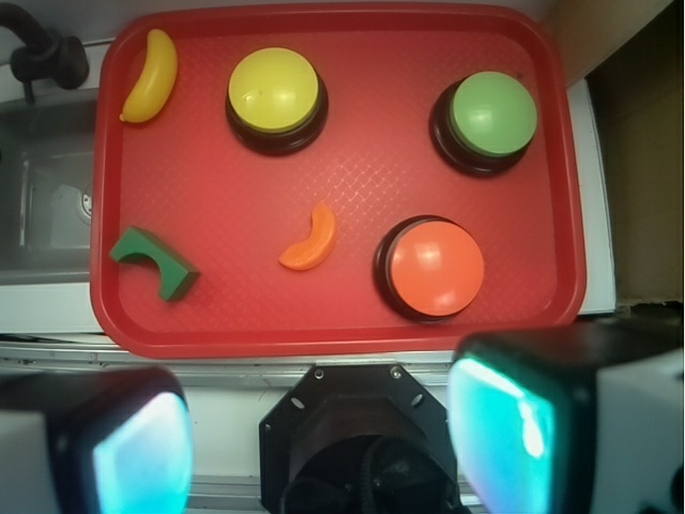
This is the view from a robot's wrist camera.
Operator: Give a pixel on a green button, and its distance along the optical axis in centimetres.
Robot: (x=489, y=121), 27.4 centimeters
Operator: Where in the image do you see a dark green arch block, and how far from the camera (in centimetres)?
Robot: (x=162, y=254), 26.0 centimeters
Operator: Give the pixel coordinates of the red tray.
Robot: (x=353, y=322)
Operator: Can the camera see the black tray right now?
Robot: no
